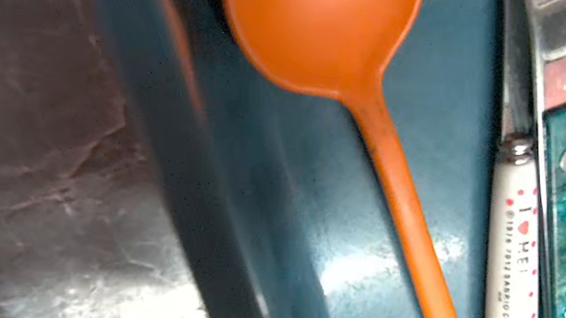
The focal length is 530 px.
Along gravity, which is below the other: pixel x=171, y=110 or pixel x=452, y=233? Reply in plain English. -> Pixel x=452, y=233 is lower.
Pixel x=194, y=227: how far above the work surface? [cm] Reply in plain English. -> It's 6.6 centimetres up.
